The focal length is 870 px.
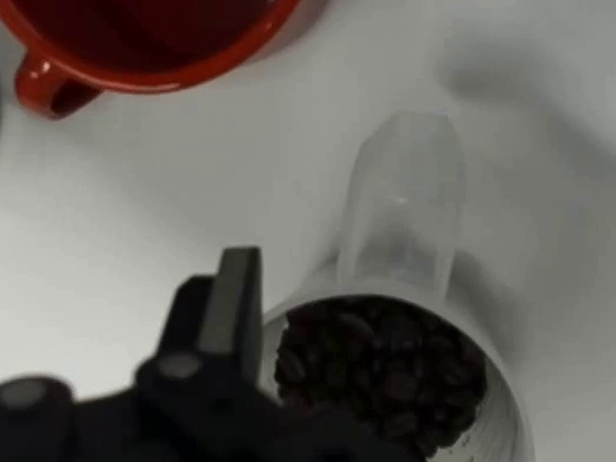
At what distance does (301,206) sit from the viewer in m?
0.30

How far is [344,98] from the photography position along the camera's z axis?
0.29 meters

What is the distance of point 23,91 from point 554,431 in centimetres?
20.8

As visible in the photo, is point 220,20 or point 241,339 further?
point 220,20

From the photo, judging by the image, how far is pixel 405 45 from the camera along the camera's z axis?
0.29 m

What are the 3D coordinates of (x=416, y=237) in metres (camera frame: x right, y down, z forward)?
(0.037, 0.002, 0.298)

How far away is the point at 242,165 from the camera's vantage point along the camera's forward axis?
0.30 m

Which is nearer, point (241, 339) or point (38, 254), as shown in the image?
point (241, 339)

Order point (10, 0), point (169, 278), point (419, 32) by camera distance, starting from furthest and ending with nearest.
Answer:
1. point (169, 278)
2. point (419, 32)
3. point (10, 0)

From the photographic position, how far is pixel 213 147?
0.997 ft

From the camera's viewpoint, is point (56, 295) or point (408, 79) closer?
point (408, 79)

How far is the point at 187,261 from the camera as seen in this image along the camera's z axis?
1.029 feet

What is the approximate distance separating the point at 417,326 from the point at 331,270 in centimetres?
3.7

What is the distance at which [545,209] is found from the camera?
0.954ft

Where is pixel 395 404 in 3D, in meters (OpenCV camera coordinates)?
(0.029, 0.057, 0.288)

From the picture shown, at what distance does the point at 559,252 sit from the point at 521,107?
0.05m

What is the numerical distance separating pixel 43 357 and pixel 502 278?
0.17m

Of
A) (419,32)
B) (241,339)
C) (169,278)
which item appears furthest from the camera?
(169,278)

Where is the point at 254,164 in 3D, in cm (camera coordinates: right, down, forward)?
(-1.9, -2.4, 30.3)

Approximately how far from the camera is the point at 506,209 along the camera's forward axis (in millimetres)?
293

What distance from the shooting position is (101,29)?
26.4 centimetres

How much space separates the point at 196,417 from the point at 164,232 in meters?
0.21
